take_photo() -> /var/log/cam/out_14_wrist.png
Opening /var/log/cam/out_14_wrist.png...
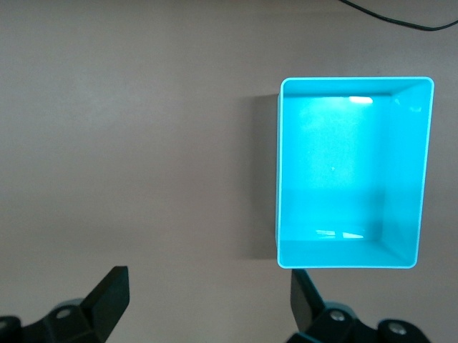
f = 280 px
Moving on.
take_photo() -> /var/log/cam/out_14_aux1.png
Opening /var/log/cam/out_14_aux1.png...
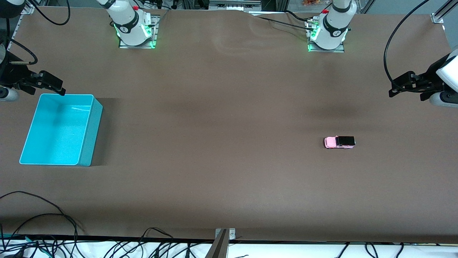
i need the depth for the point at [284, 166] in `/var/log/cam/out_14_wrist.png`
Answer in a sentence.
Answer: The camera is 55.9 cm from the point at [284, 166] in `/var/log/cam/out_14_wrist.png`.
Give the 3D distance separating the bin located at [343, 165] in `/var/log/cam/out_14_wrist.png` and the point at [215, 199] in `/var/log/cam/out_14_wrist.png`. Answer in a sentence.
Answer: I get 26.8 cm.
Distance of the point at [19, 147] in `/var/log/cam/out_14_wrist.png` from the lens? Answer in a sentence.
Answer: That's 56.5 cm.
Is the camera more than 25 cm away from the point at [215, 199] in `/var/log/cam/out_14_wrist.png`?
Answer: yes
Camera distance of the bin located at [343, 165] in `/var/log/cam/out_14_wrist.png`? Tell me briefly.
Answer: 55.5 cm from the camera.
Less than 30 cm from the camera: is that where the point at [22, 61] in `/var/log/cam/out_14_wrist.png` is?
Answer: no
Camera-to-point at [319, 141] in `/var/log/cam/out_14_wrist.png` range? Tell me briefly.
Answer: Somewhere near 54.9 cm.
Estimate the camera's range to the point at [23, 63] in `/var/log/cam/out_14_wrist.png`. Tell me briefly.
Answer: Somewhere near 53.8 cm.
